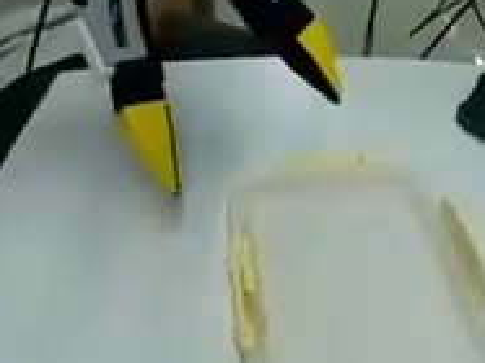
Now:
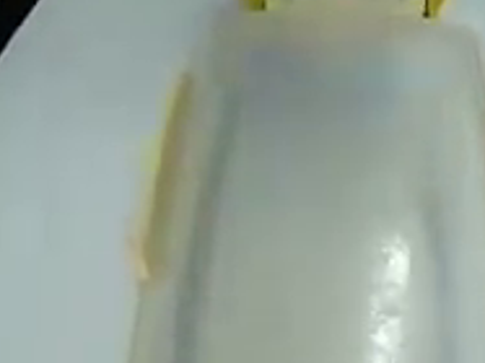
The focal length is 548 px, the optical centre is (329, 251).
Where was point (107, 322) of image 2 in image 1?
out of view
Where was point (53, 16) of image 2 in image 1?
[18, 182]
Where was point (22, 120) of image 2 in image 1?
[4, 289]
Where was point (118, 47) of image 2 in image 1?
[92, 207]
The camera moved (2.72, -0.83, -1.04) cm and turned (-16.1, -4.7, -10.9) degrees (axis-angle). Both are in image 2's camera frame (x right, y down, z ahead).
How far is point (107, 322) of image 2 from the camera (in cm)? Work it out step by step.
In image 1: out of view, so can't triangulate
Depth ≈ 21.0 cm
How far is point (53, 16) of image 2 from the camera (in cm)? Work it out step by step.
In image 1: (18, 182)
Lens distortion: too large to triangulate
Depth ≈ 29.7 cm
